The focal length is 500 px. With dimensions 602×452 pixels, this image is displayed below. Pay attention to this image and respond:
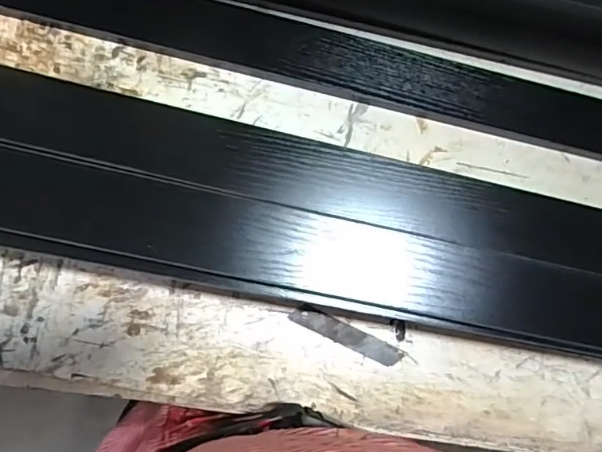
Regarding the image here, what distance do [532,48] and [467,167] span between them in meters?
0.122

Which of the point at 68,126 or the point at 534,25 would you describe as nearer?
the point at 534,25

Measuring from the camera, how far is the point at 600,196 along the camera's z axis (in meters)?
0.474

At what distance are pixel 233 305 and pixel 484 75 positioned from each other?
1.003 ft

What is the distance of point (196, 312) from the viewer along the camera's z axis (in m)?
0.405

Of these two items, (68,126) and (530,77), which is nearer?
(530,77)

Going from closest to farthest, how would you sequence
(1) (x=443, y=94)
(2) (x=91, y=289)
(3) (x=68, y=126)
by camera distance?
1. (2) (x=91, y=289)
2. (1) (x=443, y=94)
3. (3) (x=68, y=126)

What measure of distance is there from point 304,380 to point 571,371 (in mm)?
236

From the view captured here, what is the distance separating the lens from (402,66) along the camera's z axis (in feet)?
1.471

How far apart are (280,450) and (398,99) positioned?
31.2 centimetres

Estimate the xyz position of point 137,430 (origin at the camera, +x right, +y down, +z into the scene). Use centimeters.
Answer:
(-15.3, 19.1, 47.1)

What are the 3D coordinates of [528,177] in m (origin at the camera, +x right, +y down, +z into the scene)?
(0.211, -0.045, 0.466)

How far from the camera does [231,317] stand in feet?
1.340

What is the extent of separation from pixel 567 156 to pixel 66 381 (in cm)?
47.6

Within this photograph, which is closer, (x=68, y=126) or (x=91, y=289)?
(x=91, y=289)

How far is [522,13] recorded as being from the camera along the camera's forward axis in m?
0.427

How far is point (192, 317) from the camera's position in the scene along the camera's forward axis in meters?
0.404

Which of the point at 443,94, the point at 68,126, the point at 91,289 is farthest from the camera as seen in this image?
the point at 68,126

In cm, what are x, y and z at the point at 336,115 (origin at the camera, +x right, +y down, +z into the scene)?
(3.2, -9.8, 44.9)

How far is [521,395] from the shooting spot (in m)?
0.428

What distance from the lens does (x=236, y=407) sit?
0.401 metres

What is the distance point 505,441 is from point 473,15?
0.366 metres

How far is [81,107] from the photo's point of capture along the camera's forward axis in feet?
2.022
